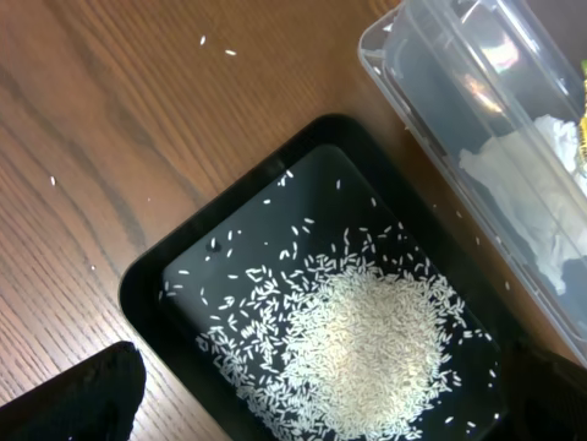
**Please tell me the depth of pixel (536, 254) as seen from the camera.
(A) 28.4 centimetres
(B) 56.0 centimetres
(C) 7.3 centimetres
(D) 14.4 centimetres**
(A) 28.4 centimetres

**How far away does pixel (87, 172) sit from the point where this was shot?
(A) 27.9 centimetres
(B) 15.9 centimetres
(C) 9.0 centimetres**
(A) 27.9 centimetres

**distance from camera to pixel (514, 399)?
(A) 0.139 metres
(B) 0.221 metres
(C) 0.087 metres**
(C) 0.087 metres

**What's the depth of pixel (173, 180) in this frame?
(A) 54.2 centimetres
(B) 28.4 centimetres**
(B) 28.4 centimetres

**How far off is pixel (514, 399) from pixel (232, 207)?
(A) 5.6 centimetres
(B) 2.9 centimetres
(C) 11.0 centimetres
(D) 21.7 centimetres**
(D) 21.7 centimetres

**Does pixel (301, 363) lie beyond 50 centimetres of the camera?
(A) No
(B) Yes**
(A) No

